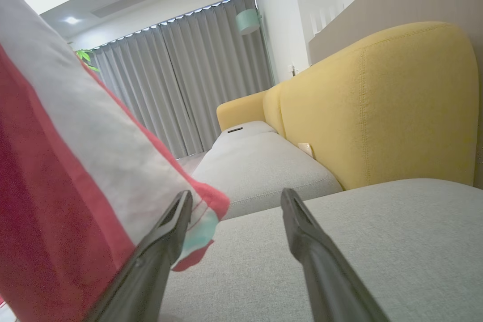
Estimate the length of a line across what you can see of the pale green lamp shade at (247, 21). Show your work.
Actual size: about 28.7 cm
Edge pixels: (237, 24), (258, 19)
Size in pixels = sqrt((258 - 237)^2 + (24 - 19)^2) = 22 px
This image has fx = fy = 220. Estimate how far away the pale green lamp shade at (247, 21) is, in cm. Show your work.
Distance from the camera = focal length * actual size / size in pixels = 220 * 28.7 / 22 = 287.0 cm
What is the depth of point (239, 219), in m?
0.473
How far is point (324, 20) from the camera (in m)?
1.532
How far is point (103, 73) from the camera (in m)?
3.559
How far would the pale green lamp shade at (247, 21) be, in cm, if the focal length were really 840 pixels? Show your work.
Distance from the camera = focal length * actual size / size in pixels = 840 * 28.7 / 22 = 1095.8 cm
